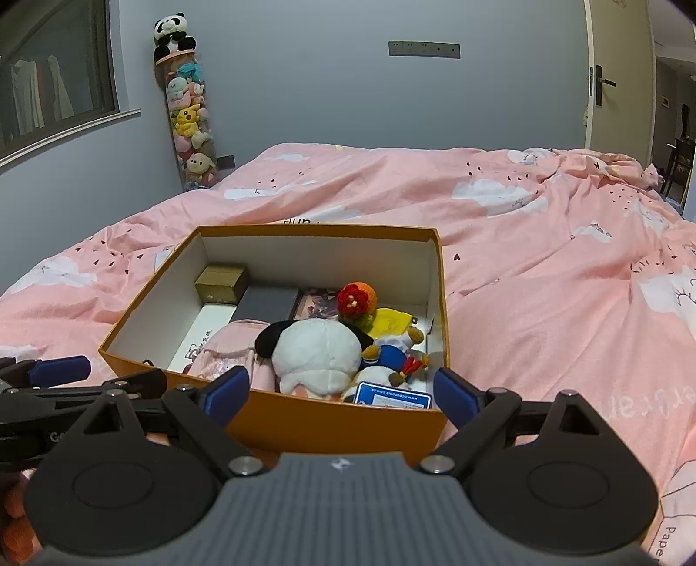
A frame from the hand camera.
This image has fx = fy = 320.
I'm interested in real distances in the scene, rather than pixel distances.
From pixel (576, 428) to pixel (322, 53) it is two thousand twenty-eight millimetres.
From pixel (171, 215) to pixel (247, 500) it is six hundred eighty-two millimetres.
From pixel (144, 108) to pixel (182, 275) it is one thousand seven hundred eighty millimetres.
